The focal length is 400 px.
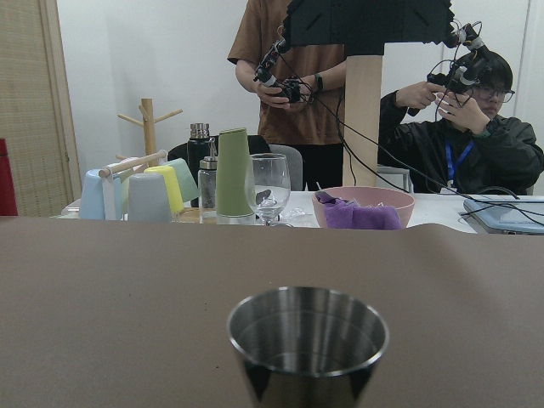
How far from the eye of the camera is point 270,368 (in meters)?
0.103

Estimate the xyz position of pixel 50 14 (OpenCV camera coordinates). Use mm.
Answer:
(-955, -824, 1691)

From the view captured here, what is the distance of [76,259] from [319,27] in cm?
87.6

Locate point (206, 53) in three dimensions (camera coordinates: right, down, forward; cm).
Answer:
(-39.9, -91.7, 237.8)

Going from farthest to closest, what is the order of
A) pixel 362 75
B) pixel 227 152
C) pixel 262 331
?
pixel 362 75 → pixel 227 152 → pixel 262 331

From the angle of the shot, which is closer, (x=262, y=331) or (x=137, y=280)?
(x=262, y=331)

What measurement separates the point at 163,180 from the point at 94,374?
454mm

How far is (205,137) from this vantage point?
1.034m

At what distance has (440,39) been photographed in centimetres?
103.1

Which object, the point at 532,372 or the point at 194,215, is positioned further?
the point at 194,215

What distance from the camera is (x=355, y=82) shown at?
107.8cm

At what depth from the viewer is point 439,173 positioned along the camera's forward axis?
1.336m

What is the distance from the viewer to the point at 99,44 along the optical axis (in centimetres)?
241.1

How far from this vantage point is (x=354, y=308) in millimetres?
127

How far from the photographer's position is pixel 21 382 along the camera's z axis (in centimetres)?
26.3

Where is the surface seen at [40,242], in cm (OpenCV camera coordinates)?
(-30.8, 4.8, 52.3)

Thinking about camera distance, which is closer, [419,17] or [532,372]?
[532,372]

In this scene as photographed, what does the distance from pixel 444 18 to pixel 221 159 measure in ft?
2.433

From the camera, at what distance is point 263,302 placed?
13.7cm

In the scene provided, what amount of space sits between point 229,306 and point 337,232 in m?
0.238

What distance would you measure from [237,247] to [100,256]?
0.538ft

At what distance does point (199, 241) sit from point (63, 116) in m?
1.602

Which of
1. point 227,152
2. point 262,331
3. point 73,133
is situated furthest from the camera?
point 73,133
